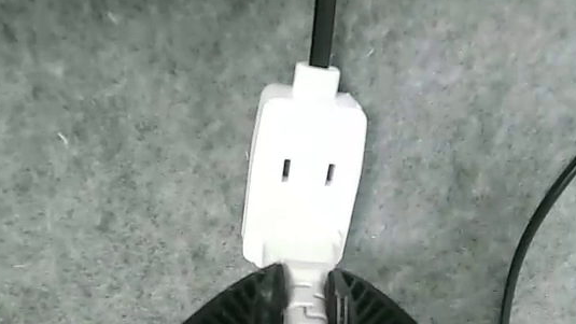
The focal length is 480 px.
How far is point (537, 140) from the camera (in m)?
0.16
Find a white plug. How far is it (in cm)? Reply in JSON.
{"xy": [309, 136], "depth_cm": 13.7}
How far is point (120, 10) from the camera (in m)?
0.13
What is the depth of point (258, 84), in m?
0.14
